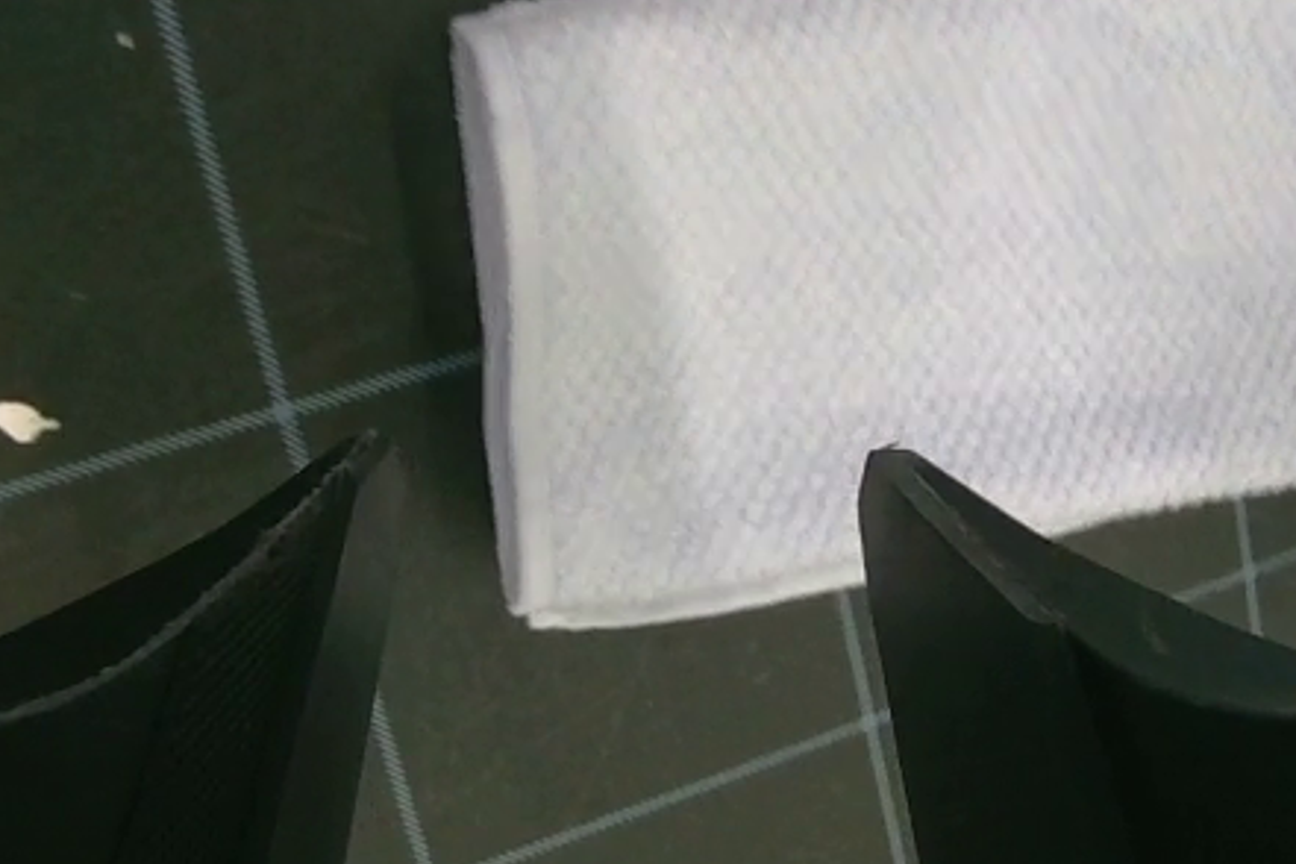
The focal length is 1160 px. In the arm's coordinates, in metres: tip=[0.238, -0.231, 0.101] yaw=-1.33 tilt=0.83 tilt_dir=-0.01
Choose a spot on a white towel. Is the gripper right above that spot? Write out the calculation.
White towel: pixel (1118, 227)
Spot straight below the gripper: (544, 413)
Error right in the image: about 0.128 m
Error up in the image: about 0.034 m
Image right, in the arm's axes = (cos(yaw), sin(yaw)) = (cos(-1.33), sin(-1.33)) = (0.238, -0.971)
Image up, in the arm's axes = (-sin(yaw), cos(yaw)) = (0.971, 0.238)
Move = error right * image right + error up * image up = 0.128 * (0.238, -0.971) + 0.034 * (0.971, 0.238) = (0.063, -0.116) m
Target = tip + move = (0.238, -0.231) + (0.063, -0.116) = (0.301, -0.347) m
Distance to move = sqrt(0.063^2 + (-0.116)^2) = 0.132 m
Lined up (within 0.02 m)? 0.132 >= 0.02, so no
